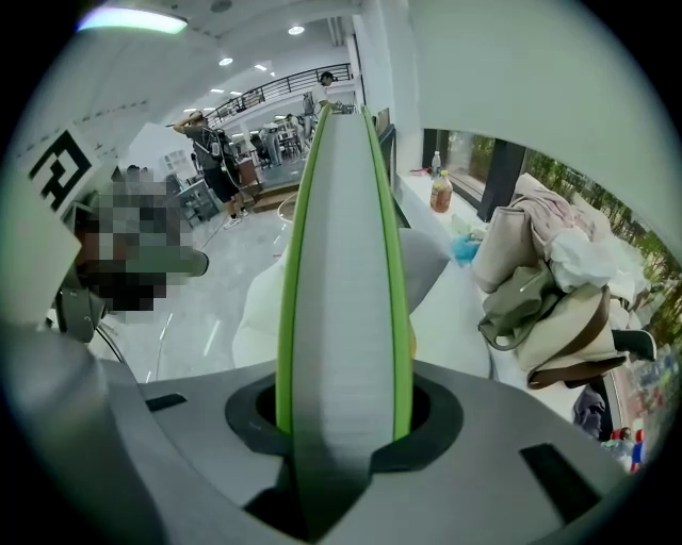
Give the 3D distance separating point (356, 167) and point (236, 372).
About 0.120 m.

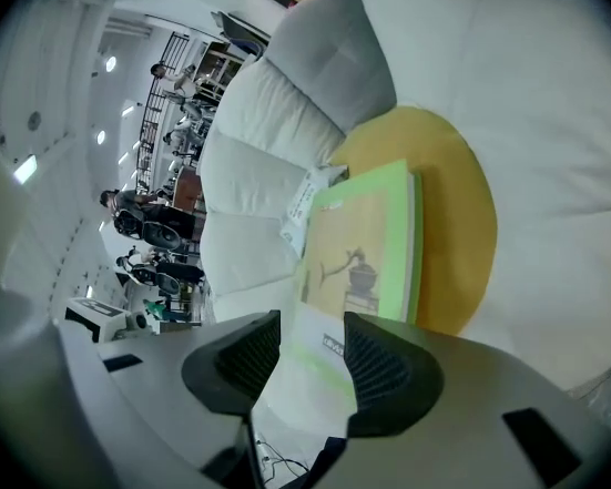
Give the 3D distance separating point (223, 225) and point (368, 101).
About 0.457 m.

